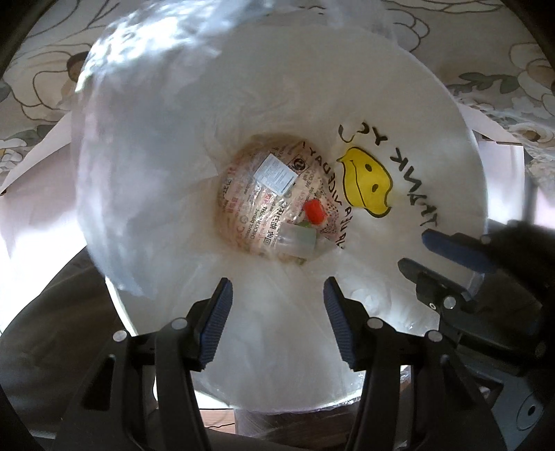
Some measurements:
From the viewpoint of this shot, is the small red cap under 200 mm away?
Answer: No
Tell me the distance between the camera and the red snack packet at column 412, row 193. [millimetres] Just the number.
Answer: Can't see any red snack packet
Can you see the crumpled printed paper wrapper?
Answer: Yes
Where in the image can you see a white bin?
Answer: column 451, row 146
